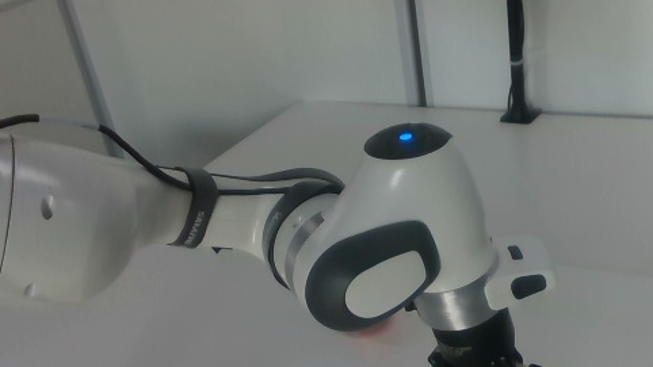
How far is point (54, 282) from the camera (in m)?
0.52
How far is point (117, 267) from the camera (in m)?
0.55
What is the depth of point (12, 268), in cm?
49.7
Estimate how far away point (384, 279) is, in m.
0.64
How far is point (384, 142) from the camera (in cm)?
64.6
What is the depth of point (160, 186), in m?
0.63
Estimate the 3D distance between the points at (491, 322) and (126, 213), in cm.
33.7
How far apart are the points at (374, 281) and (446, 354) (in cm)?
16.5
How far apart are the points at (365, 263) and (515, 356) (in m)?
0.23
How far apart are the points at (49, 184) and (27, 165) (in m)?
0.02
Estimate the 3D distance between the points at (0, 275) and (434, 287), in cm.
33.3
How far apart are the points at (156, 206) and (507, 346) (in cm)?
33.7
